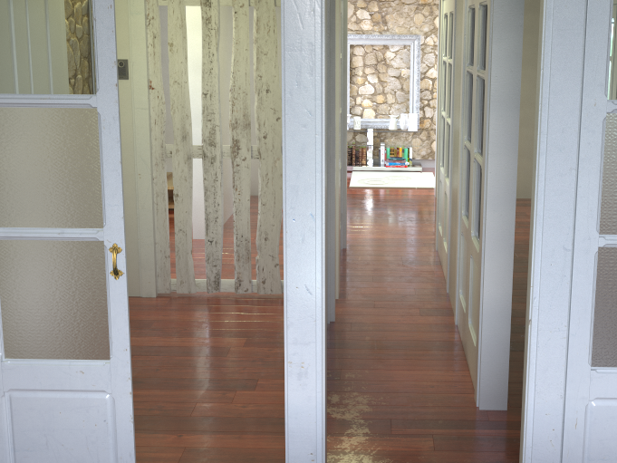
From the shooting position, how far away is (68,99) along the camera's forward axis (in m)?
2.55

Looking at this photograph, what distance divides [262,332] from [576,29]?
313 centimetres

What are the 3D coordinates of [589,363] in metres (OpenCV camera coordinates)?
(0.92, 0.44, 2.61)

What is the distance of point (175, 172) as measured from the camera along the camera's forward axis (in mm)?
5521

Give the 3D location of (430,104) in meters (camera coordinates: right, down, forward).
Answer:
(1.66, -1.72, 10.71)

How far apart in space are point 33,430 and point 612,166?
6.93 feet

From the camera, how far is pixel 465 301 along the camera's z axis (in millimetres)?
4720

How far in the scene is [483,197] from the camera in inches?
148

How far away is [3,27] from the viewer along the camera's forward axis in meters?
2.53

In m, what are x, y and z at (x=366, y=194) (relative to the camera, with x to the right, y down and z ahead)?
(0.67, -0.43, 9.16)

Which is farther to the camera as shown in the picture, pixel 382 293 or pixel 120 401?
pixel 382 293

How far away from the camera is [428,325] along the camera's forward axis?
5078 mm

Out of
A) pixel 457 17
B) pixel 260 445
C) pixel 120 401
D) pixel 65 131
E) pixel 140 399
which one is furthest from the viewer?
pixel 457 17

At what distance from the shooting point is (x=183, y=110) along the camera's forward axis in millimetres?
5414

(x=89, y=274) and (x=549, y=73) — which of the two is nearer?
(x=549, y=73)

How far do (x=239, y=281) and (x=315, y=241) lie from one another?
315cm

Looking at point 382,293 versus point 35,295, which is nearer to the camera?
point 35,295

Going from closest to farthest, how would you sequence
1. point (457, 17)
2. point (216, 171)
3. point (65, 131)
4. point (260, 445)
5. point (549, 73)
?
point (549, 73), point (65, 131), point (260, 445), point (457, 17), point (216, 171)

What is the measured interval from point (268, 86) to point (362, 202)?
3.57m

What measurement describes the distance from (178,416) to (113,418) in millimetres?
1183

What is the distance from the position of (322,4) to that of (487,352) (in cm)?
211

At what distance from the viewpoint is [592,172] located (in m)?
2.46

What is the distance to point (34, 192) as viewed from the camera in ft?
8.68
